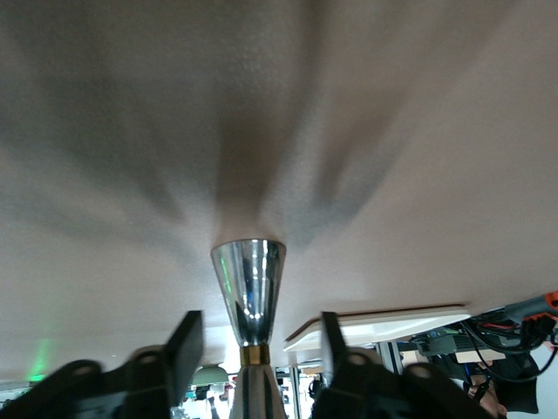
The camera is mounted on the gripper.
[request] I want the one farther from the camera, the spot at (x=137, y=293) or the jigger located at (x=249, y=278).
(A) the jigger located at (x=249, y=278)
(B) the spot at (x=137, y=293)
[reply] (B)
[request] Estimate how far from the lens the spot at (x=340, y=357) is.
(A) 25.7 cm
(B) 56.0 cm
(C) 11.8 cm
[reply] (C)
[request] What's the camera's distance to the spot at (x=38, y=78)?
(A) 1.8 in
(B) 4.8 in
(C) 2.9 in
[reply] (C)
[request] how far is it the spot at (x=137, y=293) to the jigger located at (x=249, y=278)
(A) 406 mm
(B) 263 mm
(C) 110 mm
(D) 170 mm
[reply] (C)
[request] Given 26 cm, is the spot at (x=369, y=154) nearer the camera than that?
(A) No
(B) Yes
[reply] (B)
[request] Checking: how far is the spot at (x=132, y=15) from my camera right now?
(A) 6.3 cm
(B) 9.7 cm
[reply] (A)
